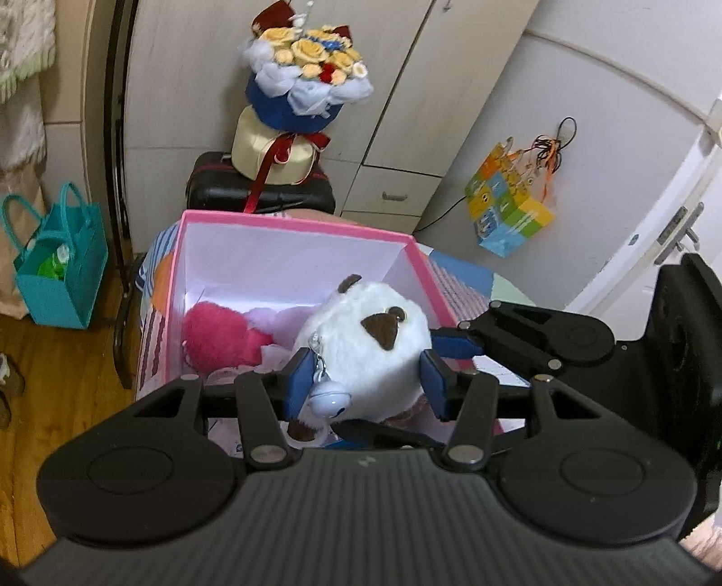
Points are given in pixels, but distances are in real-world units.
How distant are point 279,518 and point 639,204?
2.753ft

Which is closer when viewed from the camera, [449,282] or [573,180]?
[449,282]

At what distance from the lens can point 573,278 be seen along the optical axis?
2.367 feet

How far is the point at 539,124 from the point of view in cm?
81.1

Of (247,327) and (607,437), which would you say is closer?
(607,437)

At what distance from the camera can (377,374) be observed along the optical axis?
0.144 metres

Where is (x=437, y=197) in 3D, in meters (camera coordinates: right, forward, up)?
(0.285, 1.258, 0.310)

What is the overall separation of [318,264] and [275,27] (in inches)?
19.78

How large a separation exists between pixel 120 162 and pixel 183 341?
29.73 inches

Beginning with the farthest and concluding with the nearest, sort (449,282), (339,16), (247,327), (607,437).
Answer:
(339,16), (449,282), (247,327), (607,437)

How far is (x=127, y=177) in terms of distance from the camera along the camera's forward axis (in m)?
0.715

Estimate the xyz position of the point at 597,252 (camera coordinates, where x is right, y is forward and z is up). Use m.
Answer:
(0.556, 0.661, 0.060)

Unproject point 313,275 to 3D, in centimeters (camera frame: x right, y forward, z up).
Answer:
(-4.7, 31.1, 0.2)

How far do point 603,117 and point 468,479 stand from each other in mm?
929

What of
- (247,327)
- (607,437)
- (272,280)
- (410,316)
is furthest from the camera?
(272,280)

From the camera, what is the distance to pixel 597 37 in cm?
57.4

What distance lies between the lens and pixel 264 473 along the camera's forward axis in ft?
0.171

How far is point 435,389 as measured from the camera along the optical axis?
0.382ft

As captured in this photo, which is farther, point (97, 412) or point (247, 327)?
point (97, 412)

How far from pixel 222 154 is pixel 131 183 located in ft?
0.951

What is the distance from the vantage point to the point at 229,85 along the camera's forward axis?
2.181 feet

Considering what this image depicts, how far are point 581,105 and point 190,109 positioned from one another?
3.305 feet

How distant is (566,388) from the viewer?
8.1 centimetres
